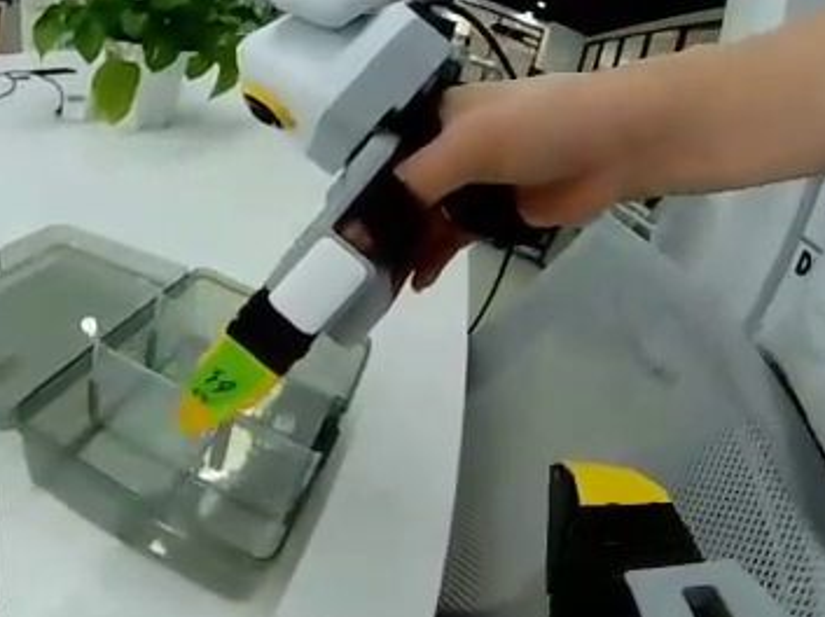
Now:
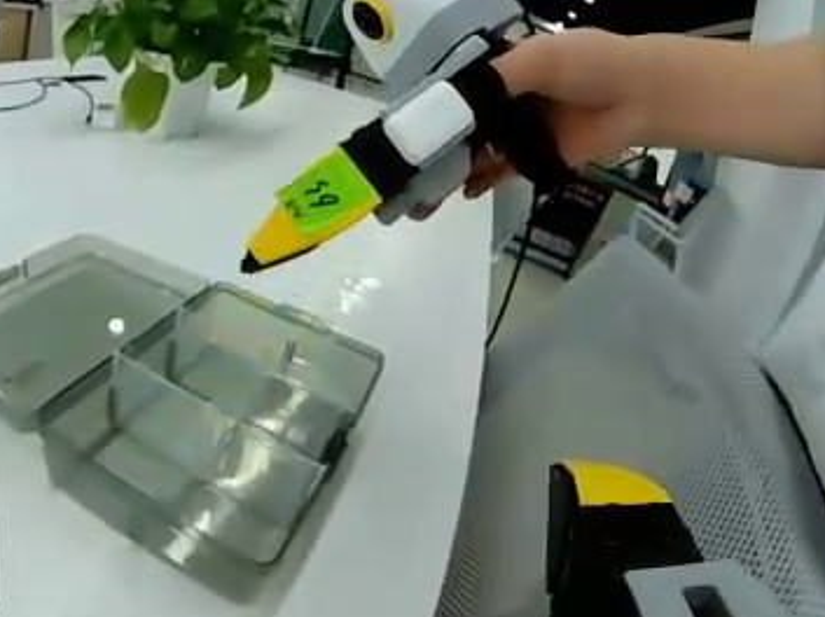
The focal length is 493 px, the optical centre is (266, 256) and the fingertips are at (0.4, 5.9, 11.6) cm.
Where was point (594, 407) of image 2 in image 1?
[582, 391]
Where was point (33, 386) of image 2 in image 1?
[11, 382]
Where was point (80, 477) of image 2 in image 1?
[64, 475]
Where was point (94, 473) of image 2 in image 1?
[79, 470]
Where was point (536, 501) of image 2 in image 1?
[533, 496]
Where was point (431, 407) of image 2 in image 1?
[419, 393]
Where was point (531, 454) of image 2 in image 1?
[521, 440]
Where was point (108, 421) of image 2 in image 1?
[90, 416]
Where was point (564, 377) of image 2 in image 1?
[549, 363]
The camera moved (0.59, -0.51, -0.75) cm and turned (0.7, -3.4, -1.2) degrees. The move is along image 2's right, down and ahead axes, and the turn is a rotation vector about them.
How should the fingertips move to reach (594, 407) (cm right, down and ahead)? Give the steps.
Match in image 1: (582, 391)
Lens distortion: too large to triangulate
Estimated depth ≈ 24.4 cm
Right of the camera ≈ 20.2 cm
Down from the camera ≈ 9.4 cm
Offset = (right, down, depth) - fingertips = (20.2, 9.4, 24.4) - (0.4, 5.9, 11.6) = (19.8, 3.5, 12.8) cm
Between the fingers? no
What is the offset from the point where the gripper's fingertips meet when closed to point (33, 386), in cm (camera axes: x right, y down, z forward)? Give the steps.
Match in image 1: (11, 382)
Lens distortion: too large to triangulate
Estimated depth ≈ 21.6 cm
Right of the camera ≈ -11.4 cm
Down from the camera ≈ 6.4 cm
Offset = (right, down, depth) - fingertips = (-11.4, 6.4, 21.6) - (0.4, 5.9, 11.6) = (-11.8, 0.5, 10.0) cm
Between the fingers? no
